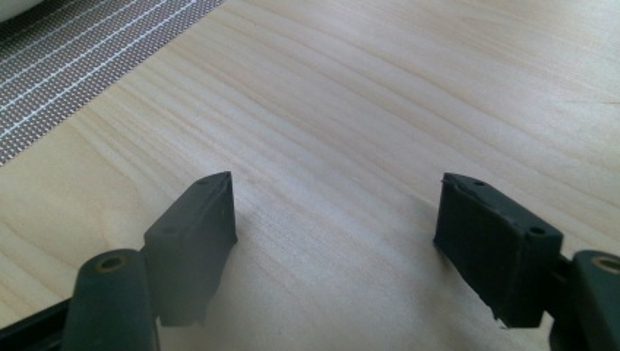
Tell me the distance from the viewpoint to the surface at (250, 189).
Options: 113 millimeters | 59 millimeters
113 millimeters
Work out how far the surface at (454, 152) is from the camera's viewpoint.
Options: 42 millimeters | 72 millimeters | 25 millimeters | 121 millimeters
121 millimeters
Depth estimate for the surface at (171, 59), please.
Options: 55 millimeters | 89 millimeters | 145 millimeters
145 millimeters
Could you estimate how far the surface at (527, 129) is from the camera?
Options: 126 millimeters | 14 millimeters | 61 millimeters | 30 millimeters
126 millimeters
